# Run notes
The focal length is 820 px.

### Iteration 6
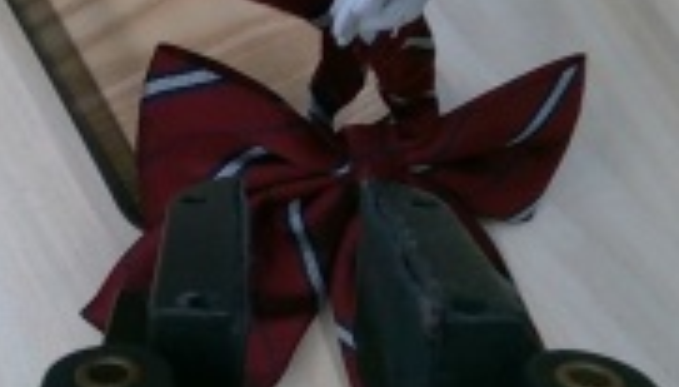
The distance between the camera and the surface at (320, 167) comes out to nine inches.

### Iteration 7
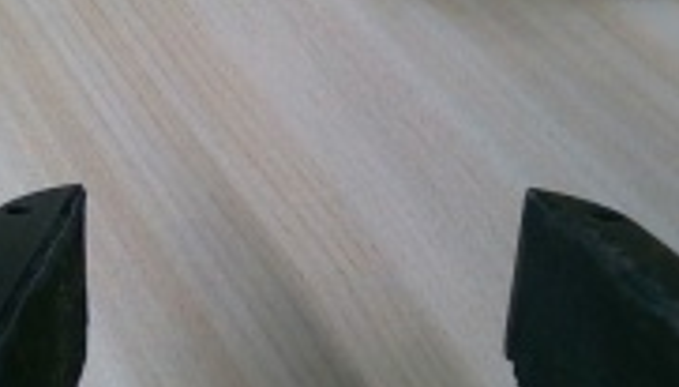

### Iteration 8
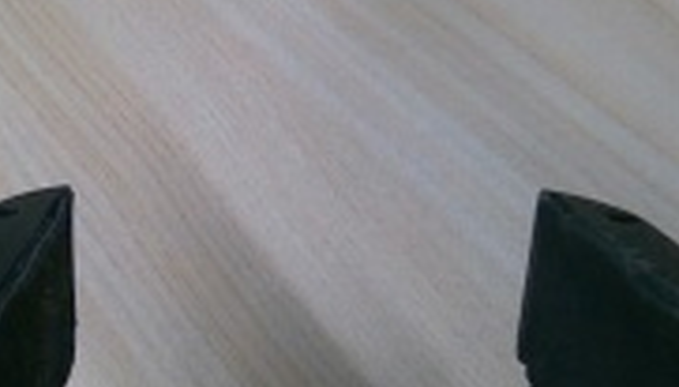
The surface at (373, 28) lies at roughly six inches from the camera.
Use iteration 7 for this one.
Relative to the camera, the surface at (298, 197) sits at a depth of six inches.
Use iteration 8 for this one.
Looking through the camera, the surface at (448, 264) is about six inches away.
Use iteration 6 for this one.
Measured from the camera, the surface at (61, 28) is ten inches away.
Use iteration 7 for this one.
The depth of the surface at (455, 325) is five inches.
